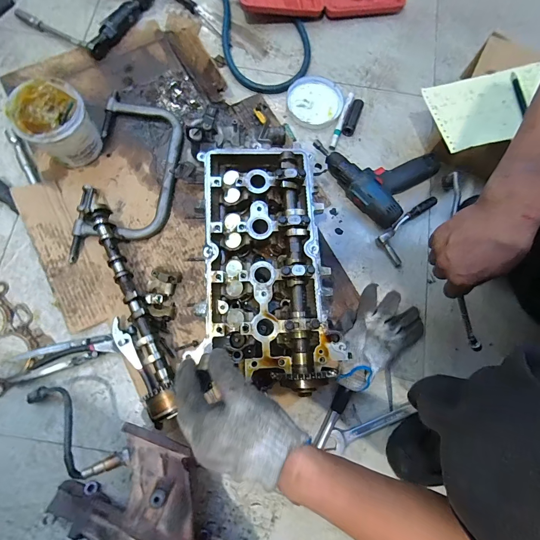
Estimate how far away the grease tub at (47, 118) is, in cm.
57.0
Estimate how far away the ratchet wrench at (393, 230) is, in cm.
59.1
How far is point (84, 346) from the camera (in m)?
0.508
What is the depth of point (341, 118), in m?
0.638
